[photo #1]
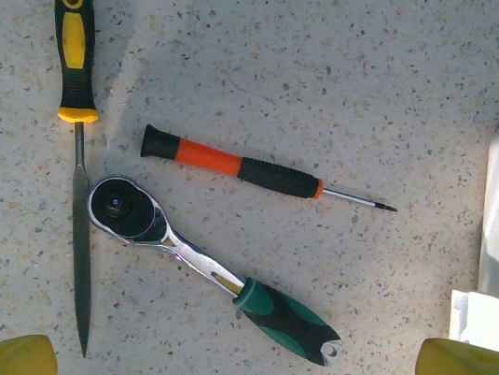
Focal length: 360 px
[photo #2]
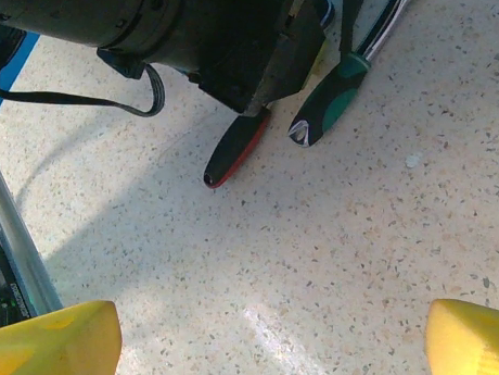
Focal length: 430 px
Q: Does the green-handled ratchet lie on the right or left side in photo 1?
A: Left
